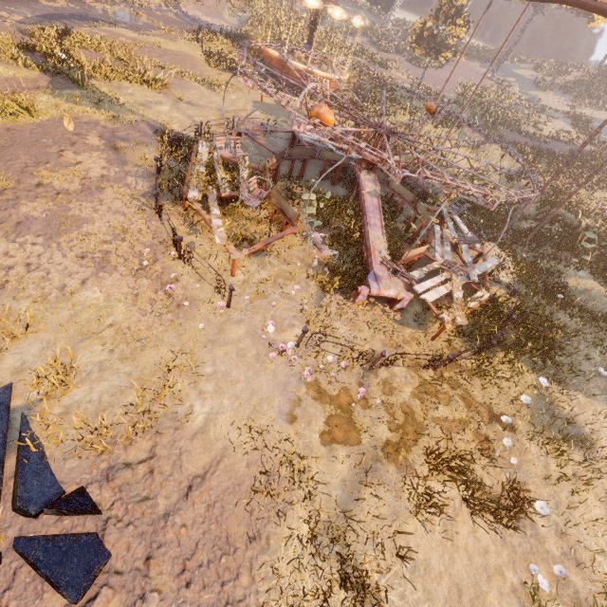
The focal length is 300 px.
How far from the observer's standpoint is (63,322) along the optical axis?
246 inches

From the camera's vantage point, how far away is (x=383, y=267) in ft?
31.1

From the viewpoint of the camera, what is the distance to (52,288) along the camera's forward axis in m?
6.58

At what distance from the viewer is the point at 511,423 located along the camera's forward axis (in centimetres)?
786

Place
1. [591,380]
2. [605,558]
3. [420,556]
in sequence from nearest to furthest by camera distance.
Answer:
[420,556]
[605,558]
[591,380]

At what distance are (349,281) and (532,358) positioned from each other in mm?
6022

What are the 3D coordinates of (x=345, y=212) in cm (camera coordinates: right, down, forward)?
(172, -370, 1240)

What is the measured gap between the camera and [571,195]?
47.5 ft

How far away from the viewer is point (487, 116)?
30906 millimetres

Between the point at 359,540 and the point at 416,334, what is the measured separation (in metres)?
5.57

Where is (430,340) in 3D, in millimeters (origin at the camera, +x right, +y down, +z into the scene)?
(3807, 1126, 9125)

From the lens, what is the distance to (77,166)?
30.4ft

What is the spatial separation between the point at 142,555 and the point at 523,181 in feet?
96.3

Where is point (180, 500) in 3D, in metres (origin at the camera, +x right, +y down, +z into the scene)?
(-1.99, 3.19, 4.92)

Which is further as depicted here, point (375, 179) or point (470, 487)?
point (375, 179)

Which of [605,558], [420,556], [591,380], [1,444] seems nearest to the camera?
[1,444]

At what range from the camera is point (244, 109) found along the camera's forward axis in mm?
17234

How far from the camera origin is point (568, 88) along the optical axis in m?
42.0

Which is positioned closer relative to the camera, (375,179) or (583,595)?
(583,595)

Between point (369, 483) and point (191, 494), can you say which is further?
point (369, 483)

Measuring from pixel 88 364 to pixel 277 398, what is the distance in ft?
12.3

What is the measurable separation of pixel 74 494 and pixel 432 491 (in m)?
6.38

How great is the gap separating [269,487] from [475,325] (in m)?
8.26
